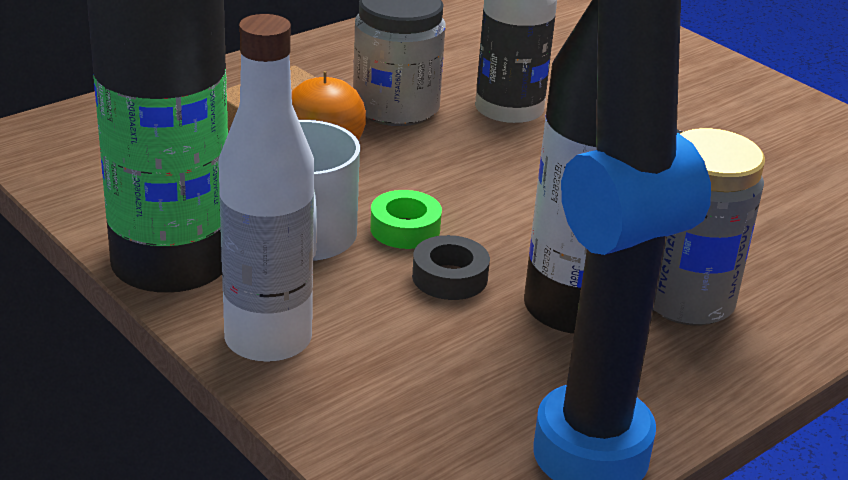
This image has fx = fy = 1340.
Query: Depth estimate for the bottle located at (266, 204), please. Measure in centimeters.
Result: 82.5
Query: Camera-to-jar located at (399, 59) range? Measure in centimeters.
Result: 113.3
Query: Which one is more in the foreground, the spot at pixel (553, 285) or the spot at pixel (420, 130)?
Result: spot at pixel (553, 285)
Query: The spot at pixel (843, 250) closer than 200cm to the lens? Return a boolean.
Result: true
Query: From where this photo was taken, how far away is the spot at pixel (320, 153)? Measure in centimeters.
Result: 103.1
Query: Ranking the spot at pixel (539, 260) and the spot at pixel (229, 122) by distance from the camera, which comes out farther?
Result: spot at pixel (229, 122)
Query: How far apart, point to point, are the jar located at (399, 59) and the bottle located at (266, 204)? Measure in centimeters.
Result: 34.3
Query: Please verify whether the lens is less than 48cm from the spot at pixel (360, 81). Return a boolean.
Result: false
